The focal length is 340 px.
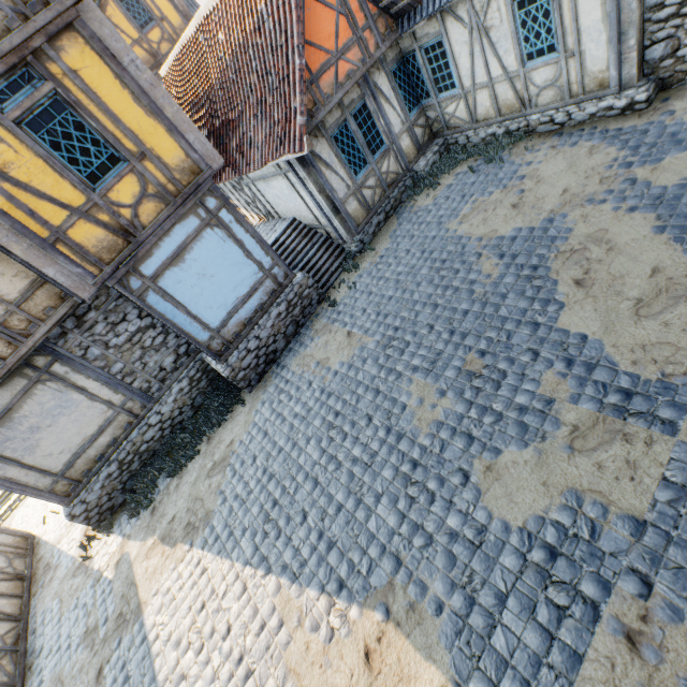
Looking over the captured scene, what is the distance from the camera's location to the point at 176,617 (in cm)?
611

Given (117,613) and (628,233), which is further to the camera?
(117,613)

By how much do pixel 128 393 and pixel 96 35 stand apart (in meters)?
7.22

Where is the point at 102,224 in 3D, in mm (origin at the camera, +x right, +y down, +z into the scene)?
(-4522, -2226, 6445)

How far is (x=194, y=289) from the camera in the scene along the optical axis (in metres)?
7.70

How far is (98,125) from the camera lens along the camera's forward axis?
6066mm

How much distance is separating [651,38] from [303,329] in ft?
30.8

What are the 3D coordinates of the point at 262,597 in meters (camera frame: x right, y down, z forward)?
(-1.29, 4.04, 5.46)

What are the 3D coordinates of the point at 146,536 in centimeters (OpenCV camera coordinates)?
(-450, 440, 785)

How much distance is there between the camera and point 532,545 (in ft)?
13.2

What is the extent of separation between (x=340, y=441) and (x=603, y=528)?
3940mm

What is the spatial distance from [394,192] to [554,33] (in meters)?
4.67

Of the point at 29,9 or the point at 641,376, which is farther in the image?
the point at 29,9

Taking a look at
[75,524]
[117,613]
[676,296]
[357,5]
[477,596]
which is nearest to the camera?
[477,596]

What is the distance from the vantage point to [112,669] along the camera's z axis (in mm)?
6215

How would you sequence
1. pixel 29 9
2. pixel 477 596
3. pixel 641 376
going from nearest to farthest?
pixel 477 596
pixel 641 376
pixel 29 9

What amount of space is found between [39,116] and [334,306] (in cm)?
649

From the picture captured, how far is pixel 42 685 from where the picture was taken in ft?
22.7

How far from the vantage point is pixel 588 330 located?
16.8ft

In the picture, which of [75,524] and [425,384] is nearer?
[425,384]

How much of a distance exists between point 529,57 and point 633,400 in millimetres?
7991

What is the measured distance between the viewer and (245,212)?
12.7 meters

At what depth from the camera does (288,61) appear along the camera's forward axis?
6844 mm
